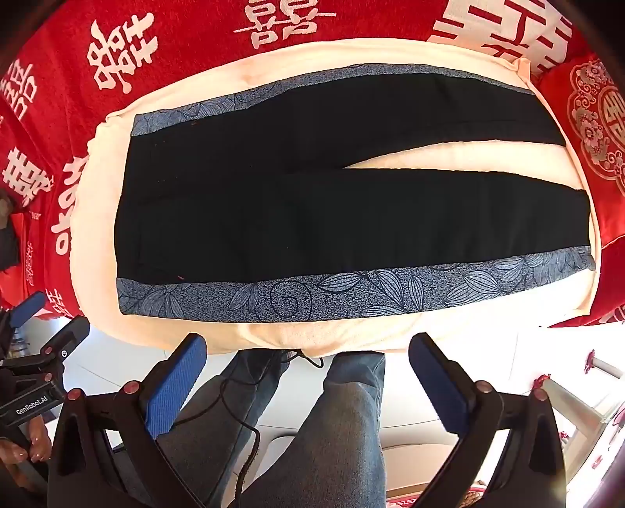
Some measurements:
Depth to the spot at pixel (193,185), please. Reply in plain English. Answer: The range from the camera to the spot at pixel (193,185) is 30.2 centimetres.
From where this photo was taken, how far away is the spot at pixel (412,205)? Reply in plain English. Answer: The spot at pixel (412,205) has a depth from the camera of 24.8 centimetres.
Of the spot at pixel (396,409) and the spot at pixel (348,317), which is a longer way from the camera? Reply in plain English. Answer: Seen from the camera, of the spot at pixel (396,409) and the spot at pixel (348,317) the further one is the spot at pixel (396,409).
So how far away from us is the spot at pixel (356,178) in this picture? Reply in plain English. Answer: The distance from the camera to the spot at pixel (356,178) is 25.8 centimetres.
Camera distance of the spot at pixel (380,208)? Reply in plain English. Answer: In camera coordinates, the spot at pixel (380,208) has a depth of 25.5 centimetres.
i need the depth for the spot at pixel (371,276)
Reply in plain English. Answer: From where the picture was taken, the spot at pixel (371,276) is about 26.0 centimetres away.
Based on this photo, what's the distance between the spot at pixel (371,276) and the spot at pixel (348,317)? Reply in plain English. Answer: The vector from the spot at pixel (371,276) to the spot at pixel (348,317) has a length of 5.5 centimetres.
